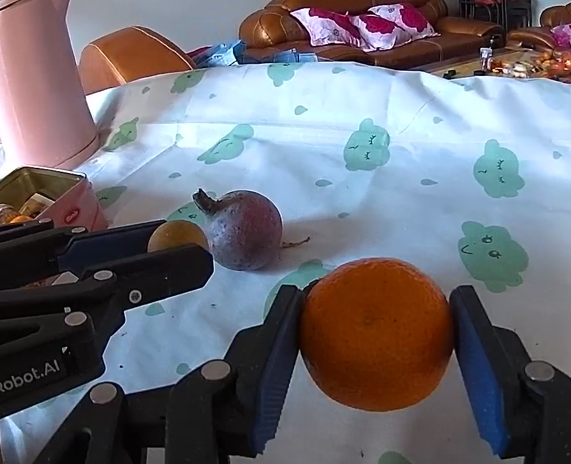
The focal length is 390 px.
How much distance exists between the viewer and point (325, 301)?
11.0cm

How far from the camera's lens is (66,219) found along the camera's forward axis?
27.6cm

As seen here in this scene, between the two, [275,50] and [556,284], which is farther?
[275,50]

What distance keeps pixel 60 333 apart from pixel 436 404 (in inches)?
5.82

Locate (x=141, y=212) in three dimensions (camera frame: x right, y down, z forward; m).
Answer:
(-0.127, -0.015, 0.327)

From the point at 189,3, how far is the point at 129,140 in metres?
2.37

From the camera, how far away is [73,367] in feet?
0.30

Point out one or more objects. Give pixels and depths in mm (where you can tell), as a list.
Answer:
- cloth-covered table [402,163]: 329 mm
- orange [377,334]: 99 mm
- pink kettle [31,81]
- tin [50,195]

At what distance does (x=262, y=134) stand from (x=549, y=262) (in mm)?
298

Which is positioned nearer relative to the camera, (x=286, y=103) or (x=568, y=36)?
(x=286, y=103)

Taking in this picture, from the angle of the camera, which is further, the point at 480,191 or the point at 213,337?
the point at 480,191

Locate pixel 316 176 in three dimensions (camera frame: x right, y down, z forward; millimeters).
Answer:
(26, -47, 331)

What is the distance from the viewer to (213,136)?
42.0 cm

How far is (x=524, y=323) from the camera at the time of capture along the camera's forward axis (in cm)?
17.3

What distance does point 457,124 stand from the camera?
319 mm

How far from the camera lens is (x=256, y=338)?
0.321ft

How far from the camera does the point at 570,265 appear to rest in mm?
196

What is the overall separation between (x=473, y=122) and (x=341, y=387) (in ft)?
0.97
